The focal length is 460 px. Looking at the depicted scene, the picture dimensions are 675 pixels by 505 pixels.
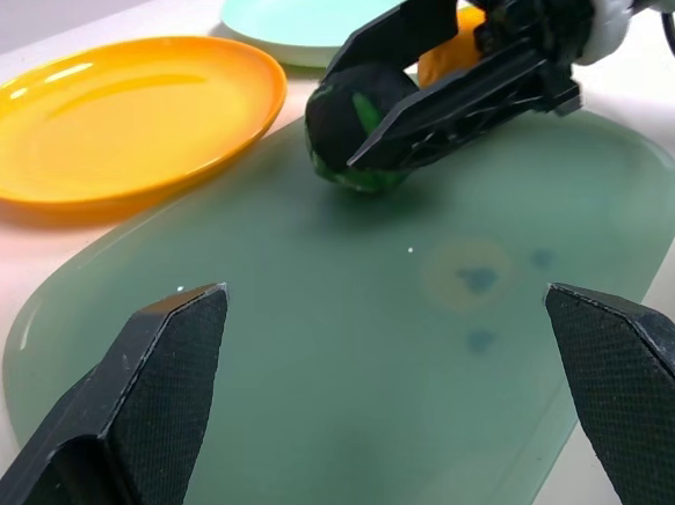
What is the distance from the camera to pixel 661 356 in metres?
0.066

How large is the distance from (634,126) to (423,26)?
0.467ft

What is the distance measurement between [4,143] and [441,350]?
0.952ft

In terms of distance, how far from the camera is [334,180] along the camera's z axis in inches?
8.59

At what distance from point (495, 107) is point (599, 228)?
3.43 inches

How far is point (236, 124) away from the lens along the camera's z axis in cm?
28.9

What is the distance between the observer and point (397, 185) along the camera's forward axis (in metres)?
0.231

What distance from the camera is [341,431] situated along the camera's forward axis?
150 millimetres

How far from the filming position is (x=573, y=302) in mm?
91

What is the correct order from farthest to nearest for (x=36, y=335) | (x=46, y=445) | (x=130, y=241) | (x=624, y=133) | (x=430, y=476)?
(x=624, y=133) > (x=130, y=241) > (x=36, y=335) > (x=430, y=476) > (x=46, y=445)

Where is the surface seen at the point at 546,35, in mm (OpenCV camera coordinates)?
(80, -83, 174)

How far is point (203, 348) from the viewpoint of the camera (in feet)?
0.290

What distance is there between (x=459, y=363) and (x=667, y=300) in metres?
0.091

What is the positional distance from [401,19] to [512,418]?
0.185 m

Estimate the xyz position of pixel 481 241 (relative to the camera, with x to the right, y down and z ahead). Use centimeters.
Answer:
(6.5, -0.5, 20.6)

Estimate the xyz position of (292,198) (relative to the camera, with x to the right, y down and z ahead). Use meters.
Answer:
(-0.023, -0.027, 0.235)

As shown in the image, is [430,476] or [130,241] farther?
[130,241]

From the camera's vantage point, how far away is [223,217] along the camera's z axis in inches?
9.04

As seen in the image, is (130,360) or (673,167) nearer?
(130,360)

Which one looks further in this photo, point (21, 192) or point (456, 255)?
point (21, 192)

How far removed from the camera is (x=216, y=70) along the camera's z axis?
33.8 cm

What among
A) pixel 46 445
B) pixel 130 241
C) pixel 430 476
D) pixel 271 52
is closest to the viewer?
pixel 46 445

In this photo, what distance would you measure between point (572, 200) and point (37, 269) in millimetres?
258
